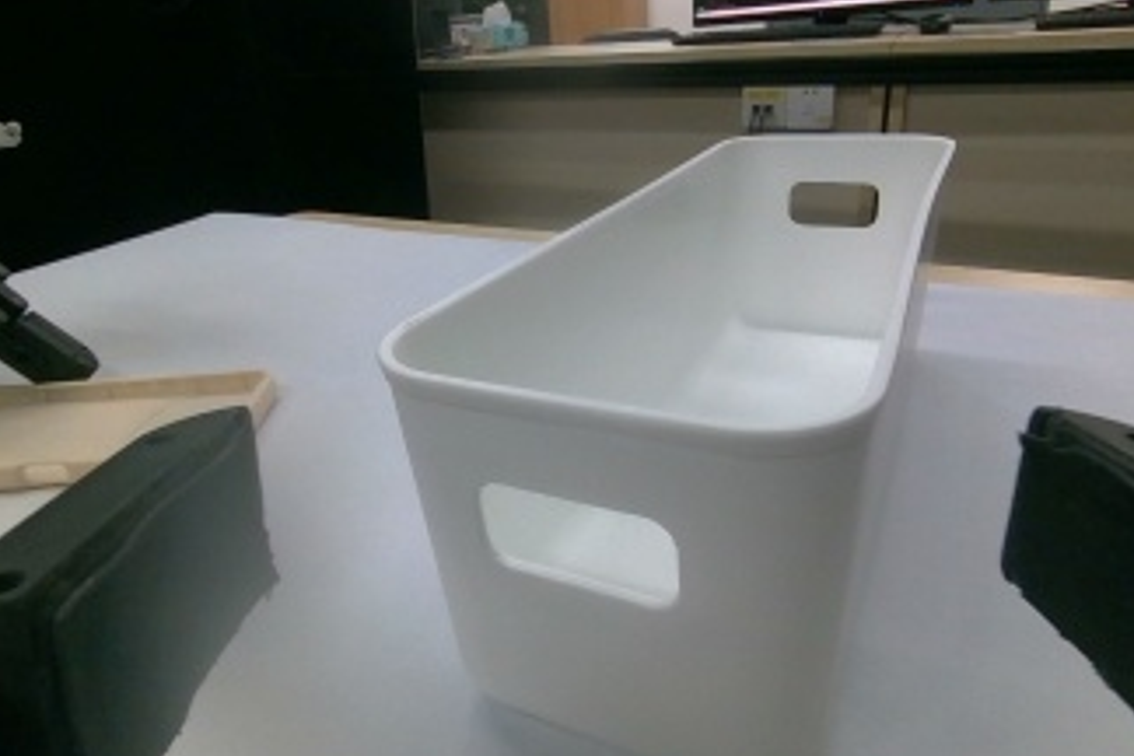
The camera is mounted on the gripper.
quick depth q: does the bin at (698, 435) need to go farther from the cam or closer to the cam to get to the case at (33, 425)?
Farther
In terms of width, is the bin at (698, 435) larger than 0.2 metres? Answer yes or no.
No
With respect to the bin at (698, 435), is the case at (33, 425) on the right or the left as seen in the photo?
Left
